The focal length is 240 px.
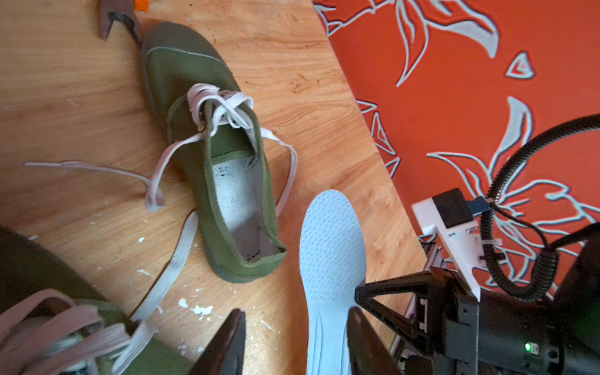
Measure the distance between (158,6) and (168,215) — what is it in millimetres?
234

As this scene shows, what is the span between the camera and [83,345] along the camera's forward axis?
0.11 m

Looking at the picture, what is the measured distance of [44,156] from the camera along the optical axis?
0.589 ft

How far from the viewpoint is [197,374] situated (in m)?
0.06

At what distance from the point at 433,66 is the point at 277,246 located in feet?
1.58

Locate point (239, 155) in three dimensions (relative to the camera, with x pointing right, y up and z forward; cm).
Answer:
(-6.1, 3.0, 23.7)

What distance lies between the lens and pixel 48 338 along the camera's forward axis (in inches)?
4.13

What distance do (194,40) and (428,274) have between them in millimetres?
341

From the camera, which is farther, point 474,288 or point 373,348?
point 474,288

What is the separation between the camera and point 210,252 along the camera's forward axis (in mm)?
220

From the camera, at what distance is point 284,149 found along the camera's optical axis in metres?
0.35

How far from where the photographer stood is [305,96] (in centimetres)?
41.4

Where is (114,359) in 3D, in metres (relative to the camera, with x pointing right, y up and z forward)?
(-0.097, -0.084, 0.122)

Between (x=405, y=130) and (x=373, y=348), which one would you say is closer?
(x=373, y=348)

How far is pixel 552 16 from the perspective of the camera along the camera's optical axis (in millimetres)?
366

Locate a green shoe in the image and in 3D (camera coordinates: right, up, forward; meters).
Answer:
(231, 185), at (-0.076, 0.002, 0.260)

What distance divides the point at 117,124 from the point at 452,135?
57.4 cm

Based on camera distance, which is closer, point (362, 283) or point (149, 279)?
point (149, 279)
